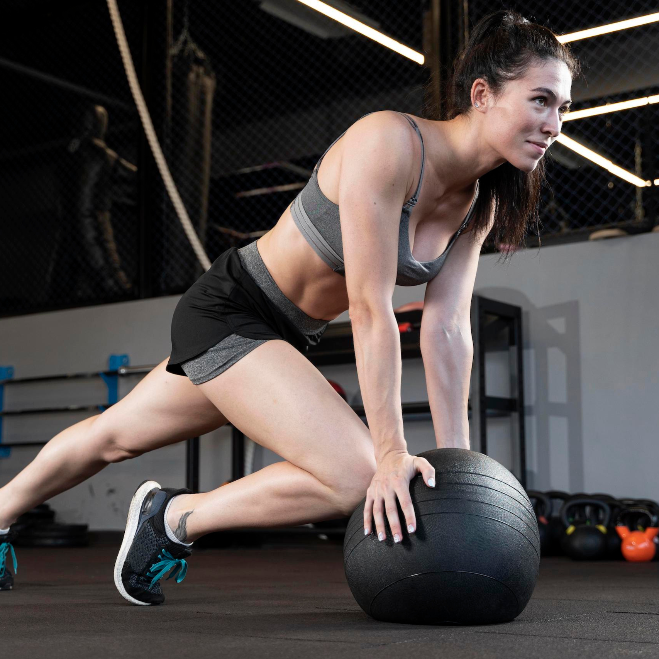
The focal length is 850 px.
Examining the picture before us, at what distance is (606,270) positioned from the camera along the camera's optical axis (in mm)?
3680

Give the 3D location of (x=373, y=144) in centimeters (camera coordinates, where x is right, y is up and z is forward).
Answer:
(7, 31, 140)

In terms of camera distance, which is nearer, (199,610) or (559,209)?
(199,610)

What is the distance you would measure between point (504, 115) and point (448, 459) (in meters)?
0.59

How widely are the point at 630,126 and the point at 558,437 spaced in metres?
1.89

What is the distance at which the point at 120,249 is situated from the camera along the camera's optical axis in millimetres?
5723

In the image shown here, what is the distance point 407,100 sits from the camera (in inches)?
231

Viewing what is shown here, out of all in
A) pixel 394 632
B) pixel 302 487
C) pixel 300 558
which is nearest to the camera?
pixel 394 632

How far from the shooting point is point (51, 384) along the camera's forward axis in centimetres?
525

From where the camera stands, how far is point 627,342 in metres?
3.58

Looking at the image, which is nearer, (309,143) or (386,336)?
(386,336)

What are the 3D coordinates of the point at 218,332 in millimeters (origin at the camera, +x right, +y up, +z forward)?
(-207, -5, 1576)

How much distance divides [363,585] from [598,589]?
95 centimetres

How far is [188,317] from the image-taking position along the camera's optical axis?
5.39 ft

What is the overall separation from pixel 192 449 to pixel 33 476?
97.5 inches

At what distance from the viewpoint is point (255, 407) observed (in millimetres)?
1521

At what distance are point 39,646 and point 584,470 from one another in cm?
288

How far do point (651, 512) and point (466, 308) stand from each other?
186 centimetres

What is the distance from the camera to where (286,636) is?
1204 mm

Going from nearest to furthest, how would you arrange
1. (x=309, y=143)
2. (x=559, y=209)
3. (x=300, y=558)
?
(x=300, y=558), (x=559, y=209), (x=309, y=143)

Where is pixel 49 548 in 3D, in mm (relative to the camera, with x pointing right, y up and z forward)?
(-1285, -1007, 3896)

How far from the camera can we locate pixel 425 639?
115cm

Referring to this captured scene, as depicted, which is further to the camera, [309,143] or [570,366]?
[309,143]
